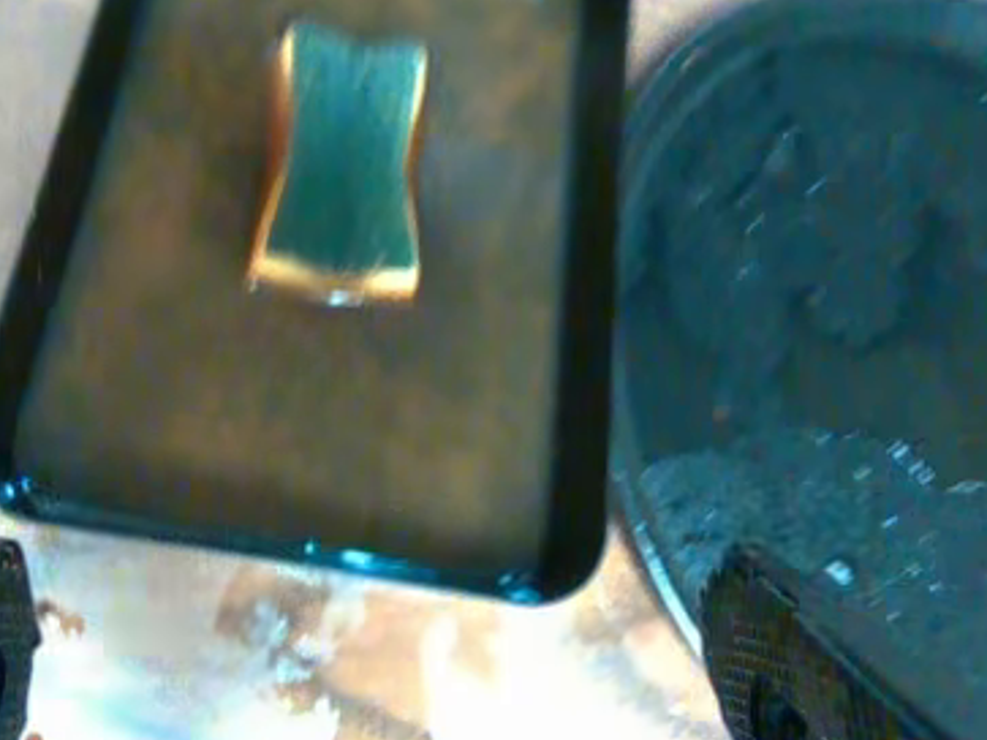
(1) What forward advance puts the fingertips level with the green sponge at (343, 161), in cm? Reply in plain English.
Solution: Depth-wise, along the approach, the green sponge at (343, 161) lies in front of the fingers by 21.2 centimeters.
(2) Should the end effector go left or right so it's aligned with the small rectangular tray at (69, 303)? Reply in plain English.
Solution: With respect to the fingers, the small rectangular tray at (69, 303) is located on the left.
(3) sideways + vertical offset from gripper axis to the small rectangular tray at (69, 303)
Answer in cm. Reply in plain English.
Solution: To center the small rectangular tray at (69, 303) on the tool axis, the gripper moves 9.9 centimeters to the left and 6.3 centimeters down.
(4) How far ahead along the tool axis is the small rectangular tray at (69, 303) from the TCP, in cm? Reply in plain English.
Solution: Along the gripper's pointing direction, the small rectangular tray at (69, 303) lies ahead of the fingertips by 18.5 centimeters.
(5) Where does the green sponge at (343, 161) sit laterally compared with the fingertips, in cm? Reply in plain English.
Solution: To line the gripper up with the green sponge at (343, 161), it needs to move 1.0 centimeters to the left.
